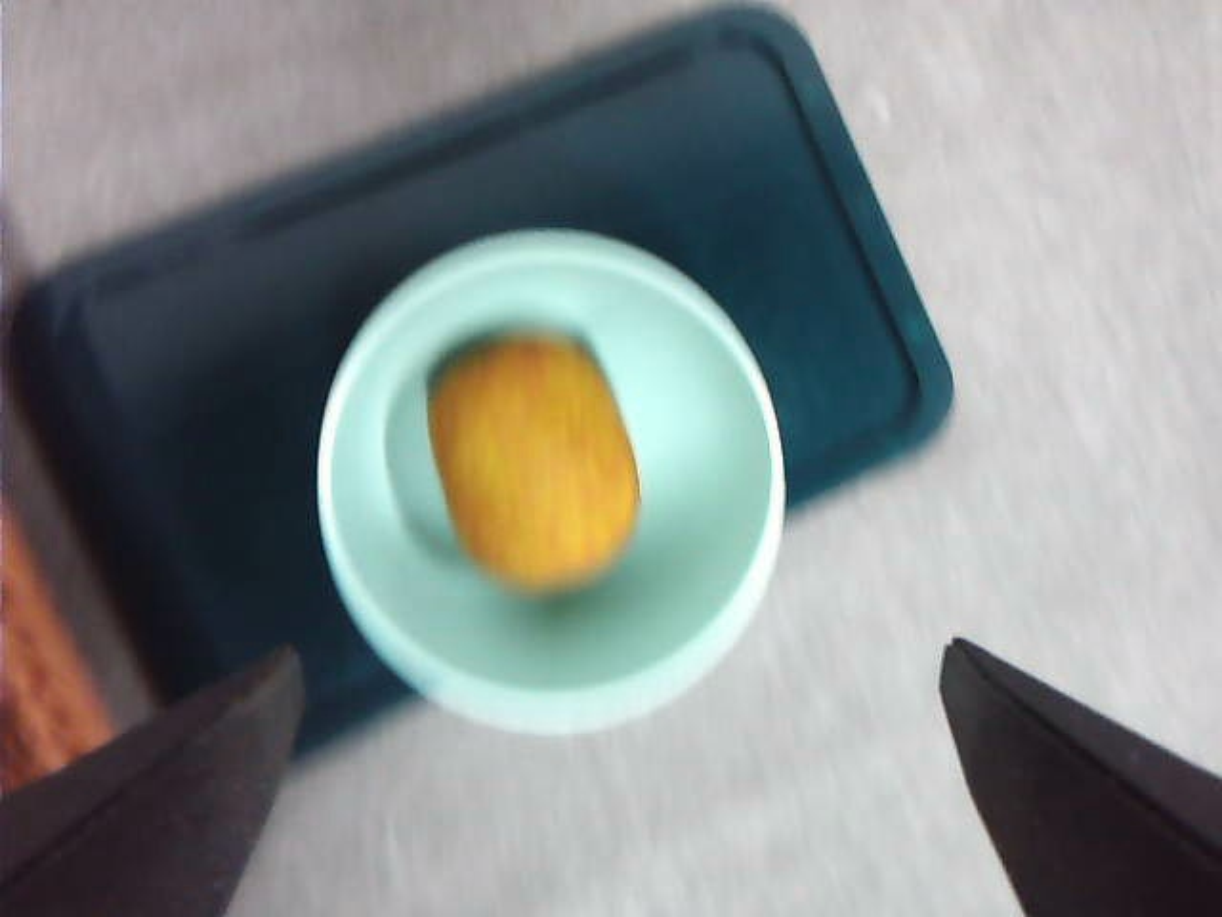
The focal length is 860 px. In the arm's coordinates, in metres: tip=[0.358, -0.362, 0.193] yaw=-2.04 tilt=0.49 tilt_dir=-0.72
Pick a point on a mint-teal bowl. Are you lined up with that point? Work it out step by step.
Mint-teal bowl: pixel (575, 677)
Going straight down, the gripper lands at: (566, 608)
Offset right in the image ≈ 0.001 m
Offset up in the image ≈ -0.017 m
Image right, in the arm's axes = (cos(yaw), sin(yaw)) = (cos(-2.04), sin(-2.04)) = (-0.452, -0.892)
Image up, in the arm's axes = (-sin(yaw), cos(yaw)) = (0.892, -0.452)
Move = offset right × image right + offset up × image up = 0.001 × (-0.452, -0.892) + (-0.017) × (0.892, -0.452) = (-0.016, 0.007) m
Goal = tip + move = (0.358, -0.362) + (-0.016, 0.007) = (0.342, -0.355) m
Length of the move = √((-0.016)² + 0.007²) = 0.017 m
Lined up (within 0.02 m)? 0.017 < 0.02, so yes
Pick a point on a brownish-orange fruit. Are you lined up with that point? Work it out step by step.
Brownish-orange fruit: pixel (531, 459)
Going straight down, the gripper lands at: (566, 608)
Offset right in the image ≈ -0.011 m
Offset up in the image ≈ 0.042 m
Image right, in the arm's axes = (cos(yaw), sin(yaw)) = (cos(-2.04), sin(-2.04)) = (-0.452, -0.892)
Image up, in the arm's axes = (-sin(yaw), cos(yaw)) = (0.892, -0.452)
Move = offset right × image right + offset up × image up = -0.011 × (-0.452, -0.892) + 0.042 × (0.892, -0.452) = (0.042, -0.009) m
Goal = tip + move = (0.358, -0.362) + (0.042, -0.009) = (0.400, -0.371) m
Length of the move = √(0.042² + (-0.009)²) = 0.043 m
Lined up (within 0.02 m)? 0.043 ≥ 0.02, so no
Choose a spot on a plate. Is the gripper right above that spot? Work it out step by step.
Plate: pixel (764, 230)
Going straight down, the gripper lands at: (566, 608)
Offset right in the image ≈ 0.069 m
Offset up in the image ≈ 0.127 m
Image right, in the arm's axes = (cos(yaw), sin(yaw)) = (cos(-2.04), sin(-2.04)) = (-0.452, -0.892)
Image up, in the arm's axes = (-sin(yaw), cos(yaw)) = (0.892, -0.452)
Move = offset right × image right + offset up × image up = 0.069 × (-0.452, -0.892) + 0.127 × (0.892, -0.452) = (0.082, -0.119) m
Goal = tip + move = (0.358, -0.362) + (0.082, -0.119) = (0.440, -0.481) m
Length of the move = √(0.082² + (-0.119)²) = 0.145 m
Lined up (within 0.02 m)? 0.145 ≥ 0.02, so no
